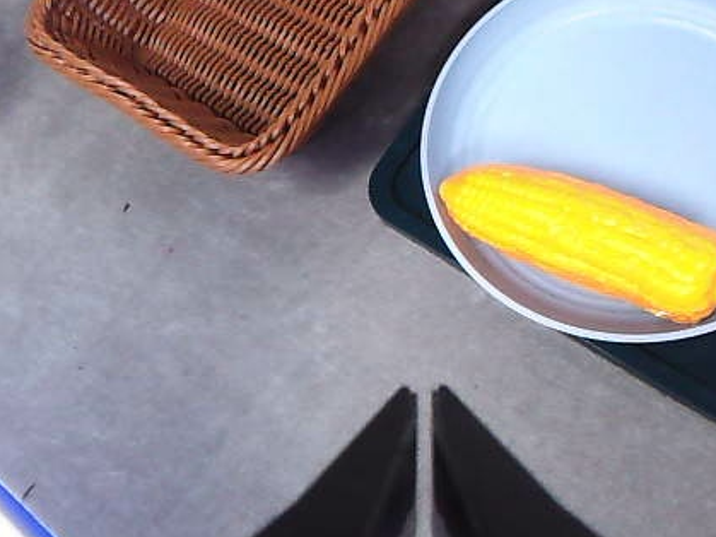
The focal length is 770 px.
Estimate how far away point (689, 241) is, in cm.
32.0
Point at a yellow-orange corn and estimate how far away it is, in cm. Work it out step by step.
Position in the image: (598, 238)
Edge pixels: (570, 279), (606, 188)
Apparent span = √((606 − 570)² + (279 − 188)²) = 98 px
Physical span ≈ 4.3 cm
Distance = focal length × physical span ÷ apparent span = 770 × 4.3 ÷ 98 = 33.8 cm
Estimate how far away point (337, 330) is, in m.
0.387
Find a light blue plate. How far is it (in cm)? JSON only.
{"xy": [667, 79], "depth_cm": 39.7}
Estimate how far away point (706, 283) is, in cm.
31.3
